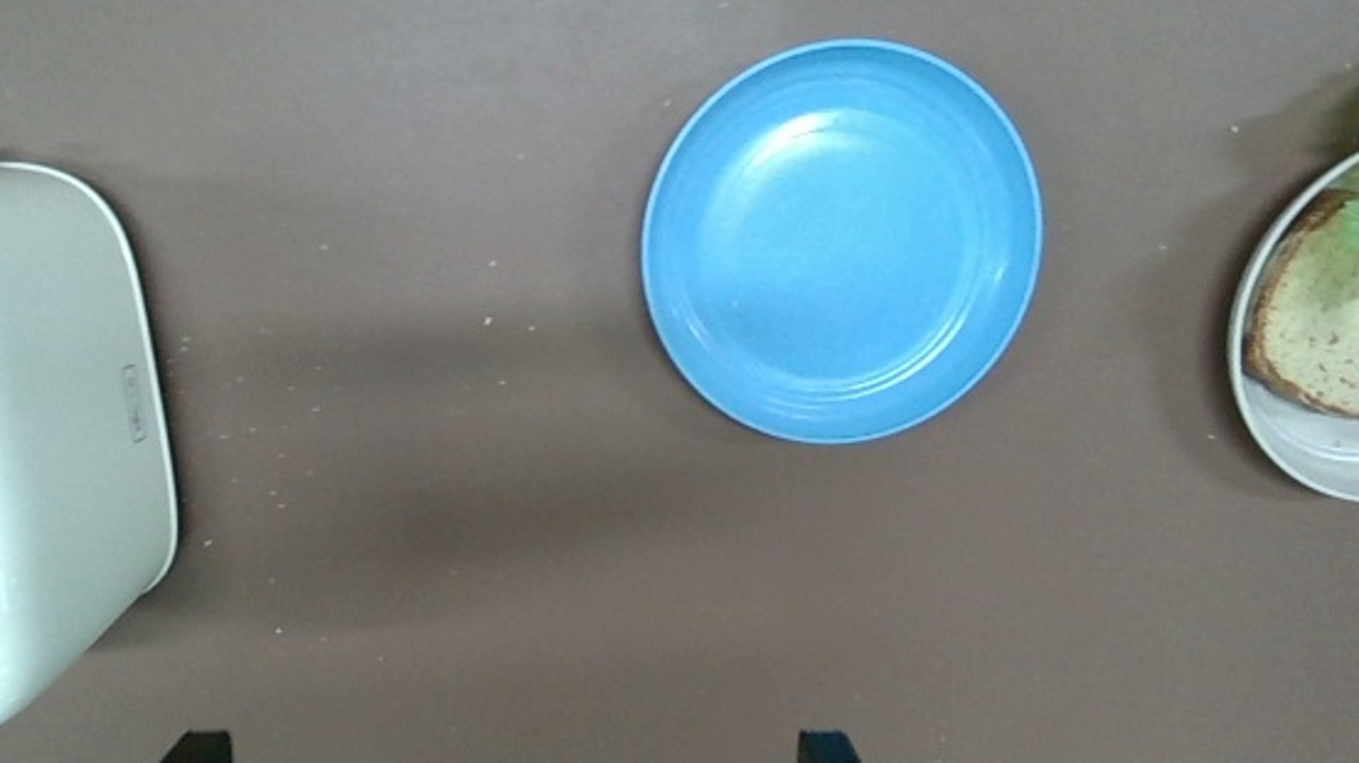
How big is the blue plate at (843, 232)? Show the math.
Actual size ≈ 19.8 cm
Edge pixels: (841, 43), (841, 441)
Apparent size = 441 − 43 = 398 px
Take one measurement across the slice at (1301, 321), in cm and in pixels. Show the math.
Actual size ≈ 9.8 cm
Edge pixels: (1301, 215), (1301, 402)
Apparent size = 402 − 215 = 187 px
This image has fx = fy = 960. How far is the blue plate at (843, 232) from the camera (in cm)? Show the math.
Distance from the camera = focal length × actual size / apparent size = 960 × 19.8 / 398 = 47.8 cm
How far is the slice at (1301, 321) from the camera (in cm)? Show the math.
Distance from the camera = focal length × actual size / apparent size = 960 × 9.8 / 187 = 50.3 cm
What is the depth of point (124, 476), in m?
0.447
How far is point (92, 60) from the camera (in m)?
0.462
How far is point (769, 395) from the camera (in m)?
0.498
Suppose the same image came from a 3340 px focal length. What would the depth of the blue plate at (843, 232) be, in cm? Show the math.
Distance from the camera = focal length × actual size / apparent size = 3340 × 19.8 / 398 = 166.2 cm
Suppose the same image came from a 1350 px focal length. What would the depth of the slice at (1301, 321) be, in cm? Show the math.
Distance from the camera = focal length × actual size / apparent size = 1350 × 9.8 / 187 = 70.7 cm
